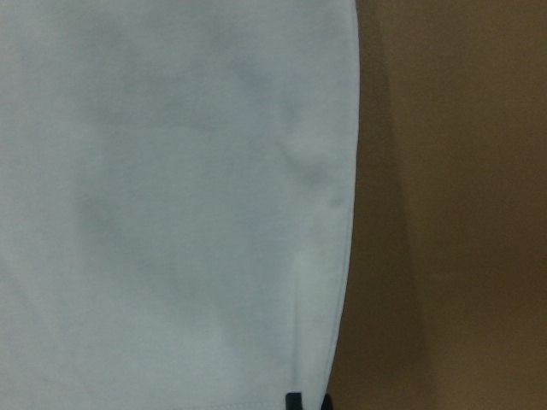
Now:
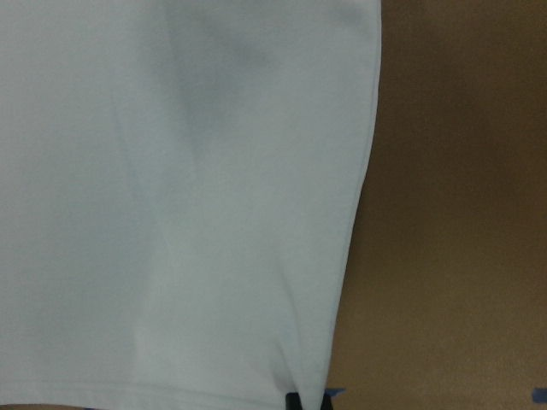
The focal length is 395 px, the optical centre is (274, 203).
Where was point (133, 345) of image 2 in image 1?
out of view
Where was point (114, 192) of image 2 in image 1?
out of view
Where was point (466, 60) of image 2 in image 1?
out of view
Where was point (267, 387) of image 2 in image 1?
out of view
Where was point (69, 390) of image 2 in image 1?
out of view
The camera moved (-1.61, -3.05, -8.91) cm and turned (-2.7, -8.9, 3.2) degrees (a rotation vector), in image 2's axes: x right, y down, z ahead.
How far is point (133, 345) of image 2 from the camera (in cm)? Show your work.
In image 1: out of view, so can't triangulate
Estimated depth ≈ 28.3 cm
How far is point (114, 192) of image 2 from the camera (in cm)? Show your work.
In image 1: out of view, so can't triangulate
Estimated depth ≈ 28.1 cm
